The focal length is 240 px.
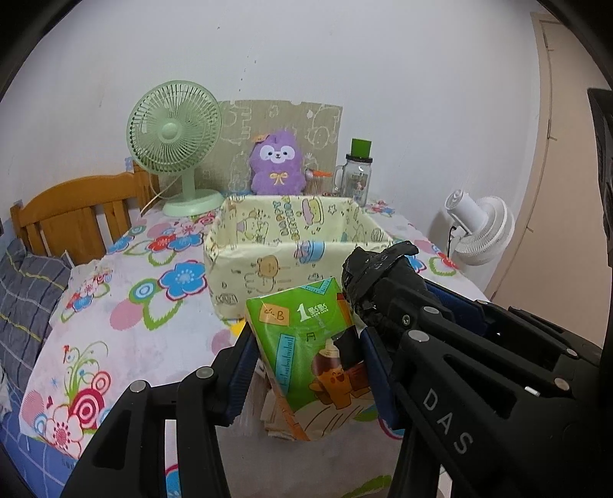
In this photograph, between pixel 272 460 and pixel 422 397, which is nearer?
pixel 422 397

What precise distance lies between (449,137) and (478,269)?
767mm

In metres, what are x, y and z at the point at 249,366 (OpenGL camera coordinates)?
(-0.024, -0.040, -0.088)

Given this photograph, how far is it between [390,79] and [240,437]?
2.889 feet

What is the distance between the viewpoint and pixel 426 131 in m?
0.645

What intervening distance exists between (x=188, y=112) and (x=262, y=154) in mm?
237

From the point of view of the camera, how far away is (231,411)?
0.212 ft

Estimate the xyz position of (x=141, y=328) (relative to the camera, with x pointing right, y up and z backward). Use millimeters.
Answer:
(-204, -74, -227)

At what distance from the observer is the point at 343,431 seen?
0.535 ft

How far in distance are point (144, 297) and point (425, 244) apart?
53.4 centimetres

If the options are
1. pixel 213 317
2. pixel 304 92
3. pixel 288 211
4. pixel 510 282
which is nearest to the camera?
pixel 213 317

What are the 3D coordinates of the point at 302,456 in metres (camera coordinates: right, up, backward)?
(-0.005, -0.150, -0.142)

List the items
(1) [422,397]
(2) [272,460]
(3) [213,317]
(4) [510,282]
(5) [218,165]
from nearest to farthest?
(1) [422,397]
(2) [272,460]
(3) [213,317]
(5) [218,165]
(4) [510,282]

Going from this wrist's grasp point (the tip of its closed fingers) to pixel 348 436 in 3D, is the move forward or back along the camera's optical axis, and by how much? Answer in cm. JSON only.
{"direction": "forward", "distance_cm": 2.8}

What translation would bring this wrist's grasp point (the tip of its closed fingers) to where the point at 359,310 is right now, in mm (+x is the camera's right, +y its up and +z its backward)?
(31, 8, -9)

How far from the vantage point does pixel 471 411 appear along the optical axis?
0.110 ft

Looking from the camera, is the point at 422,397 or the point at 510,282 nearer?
the point at 422,397

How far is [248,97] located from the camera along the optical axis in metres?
0.521

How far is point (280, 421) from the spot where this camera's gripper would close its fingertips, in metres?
0.092

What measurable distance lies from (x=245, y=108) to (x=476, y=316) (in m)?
0.702

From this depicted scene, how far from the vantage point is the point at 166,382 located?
17.9 centimetres

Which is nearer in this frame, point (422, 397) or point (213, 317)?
point (422, 397)

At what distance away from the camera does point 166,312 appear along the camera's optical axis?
255mm

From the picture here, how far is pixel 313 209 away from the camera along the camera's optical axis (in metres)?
0.350

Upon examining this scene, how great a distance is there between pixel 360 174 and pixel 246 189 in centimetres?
34.3

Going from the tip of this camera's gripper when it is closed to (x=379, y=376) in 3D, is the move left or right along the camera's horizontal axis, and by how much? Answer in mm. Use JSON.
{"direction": "right", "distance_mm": 26}

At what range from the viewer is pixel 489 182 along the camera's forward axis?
789 mm
